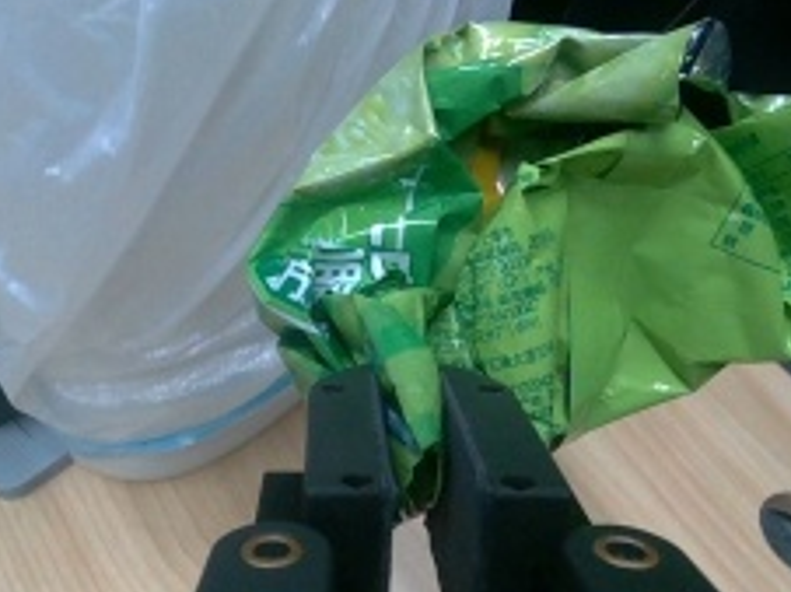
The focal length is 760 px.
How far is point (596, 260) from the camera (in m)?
0.127
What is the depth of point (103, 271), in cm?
21.1
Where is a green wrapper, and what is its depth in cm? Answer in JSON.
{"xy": [579, 225], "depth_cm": 12.5}
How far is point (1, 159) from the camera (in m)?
0.183
